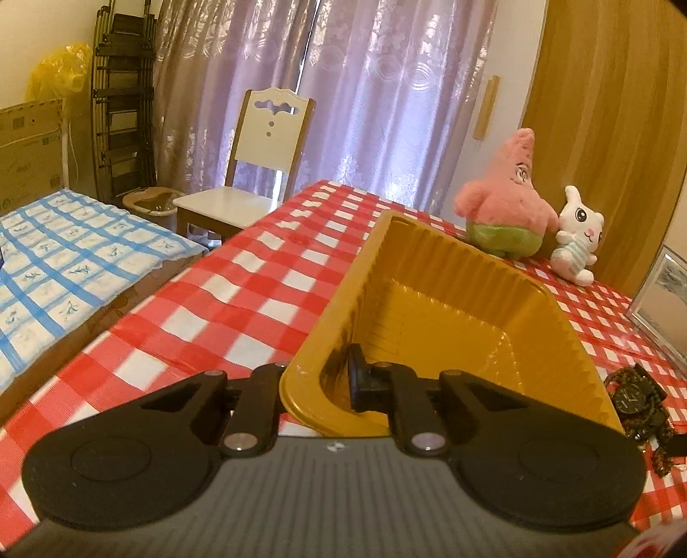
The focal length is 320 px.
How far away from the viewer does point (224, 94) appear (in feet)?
4.700

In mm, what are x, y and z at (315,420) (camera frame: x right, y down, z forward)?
(-7, 49, 97)

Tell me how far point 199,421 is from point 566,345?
272 mm

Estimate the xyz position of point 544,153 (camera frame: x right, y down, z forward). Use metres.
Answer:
(0.425, -0.243, 0.521)

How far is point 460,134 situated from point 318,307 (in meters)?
1.319

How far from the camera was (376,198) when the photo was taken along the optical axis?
2.071 feet

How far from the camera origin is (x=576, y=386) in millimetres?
179

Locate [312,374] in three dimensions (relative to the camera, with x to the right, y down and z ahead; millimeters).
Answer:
(-9, 37, 112)

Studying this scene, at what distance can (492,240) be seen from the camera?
1.678 ft

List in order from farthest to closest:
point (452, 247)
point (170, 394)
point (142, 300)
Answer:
point (142, 300) > point (452, 247) > point (170, 394)

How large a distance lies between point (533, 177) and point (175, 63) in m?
1.932

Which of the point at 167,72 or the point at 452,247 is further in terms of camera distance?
the point at 167,72

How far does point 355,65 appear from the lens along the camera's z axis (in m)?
1.260

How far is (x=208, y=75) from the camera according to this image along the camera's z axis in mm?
1404

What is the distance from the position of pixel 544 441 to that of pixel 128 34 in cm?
225.0

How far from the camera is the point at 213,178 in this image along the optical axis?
1644 millimetres

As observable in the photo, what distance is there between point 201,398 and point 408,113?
150.0 centimetres

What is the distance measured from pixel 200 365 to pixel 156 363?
30 mm

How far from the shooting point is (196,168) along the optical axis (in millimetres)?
1663

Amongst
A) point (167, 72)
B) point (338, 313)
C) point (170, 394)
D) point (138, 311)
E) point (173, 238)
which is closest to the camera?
point (170, 394)

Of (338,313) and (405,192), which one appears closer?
(338,313)

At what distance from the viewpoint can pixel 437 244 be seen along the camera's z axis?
0.310m
